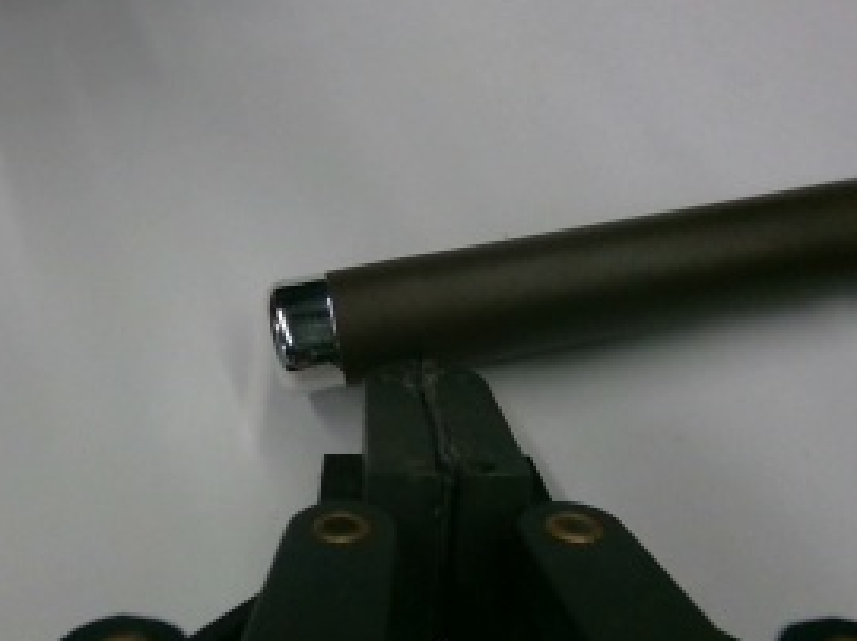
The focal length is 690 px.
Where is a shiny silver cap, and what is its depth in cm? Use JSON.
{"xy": [303, 325], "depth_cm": 9.8}
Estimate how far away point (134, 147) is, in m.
0.147
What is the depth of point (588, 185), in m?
0.131
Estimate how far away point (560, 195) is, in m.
0.131
